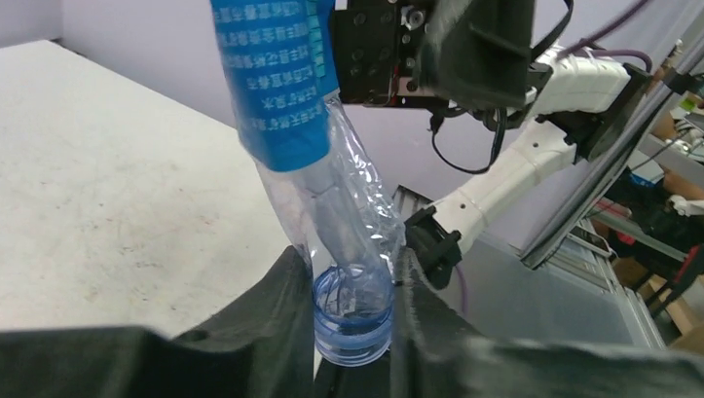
Q: Tell me which of the spot at pixel (588, 266) and the spot at pixel (696, 242) is more distant from the lens.
A: The spot at pixel (696, 242)
Q: Could you estimate how far the spot at pixel (662, 192) is from the camera?
A: 120.1 centimeters
Q: Can you tell how far the spot at pixel (186, 369) is from the camera?
A: 3.4 centimeters
